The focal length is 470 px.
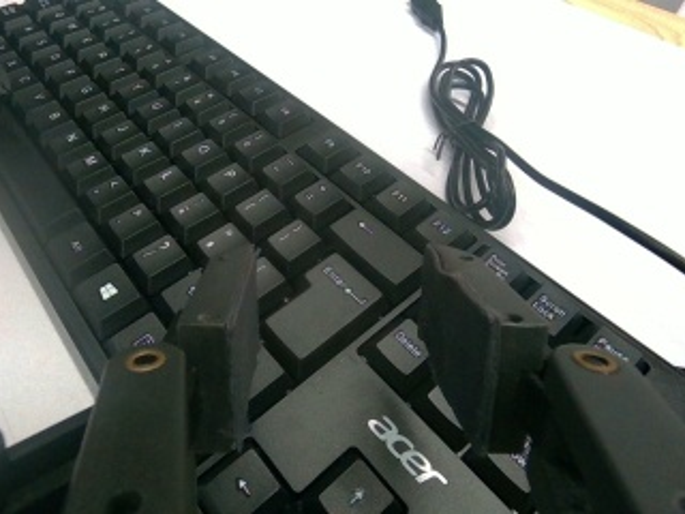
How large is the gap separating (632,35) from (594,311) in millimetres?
248

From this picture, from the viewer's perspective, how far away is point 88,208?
6.41 inches

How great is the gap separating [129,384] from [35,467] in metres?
0.02

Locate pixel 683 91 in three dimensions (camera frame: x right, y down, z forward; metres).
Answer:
(0.185, -0.091, 0.271)

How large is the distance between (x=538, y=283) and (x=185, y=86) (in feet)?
0.55

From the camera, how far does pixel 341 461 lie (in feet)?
0.39

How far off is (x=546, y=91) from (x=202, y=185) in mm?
196

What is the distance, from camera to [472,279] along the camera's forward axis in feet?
0.28

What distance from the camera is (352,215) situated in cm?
16.2

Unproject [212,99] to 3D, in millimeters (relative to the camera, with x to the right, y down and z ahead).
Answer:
(-57, -69, 199)

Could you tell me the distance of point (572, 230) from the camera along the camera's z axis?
195 millimetres

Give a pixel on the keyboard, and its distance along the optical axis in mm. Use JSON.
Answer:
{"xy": [168, 150], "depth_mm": 182}

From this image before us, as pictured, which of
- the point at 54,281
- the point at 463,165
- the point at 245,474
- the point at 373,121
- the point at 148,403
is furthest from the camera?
the point at 373,121

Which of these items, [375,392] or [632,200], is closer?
[375,392]

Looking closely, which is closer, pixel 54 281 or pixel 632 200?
pixel 54 281

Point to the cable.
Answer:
[476,150]

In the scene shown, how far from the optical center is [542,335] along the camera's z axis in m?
0.07

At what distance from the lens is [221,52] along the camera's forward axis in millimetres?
224

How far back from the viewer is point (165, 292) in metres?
0.14
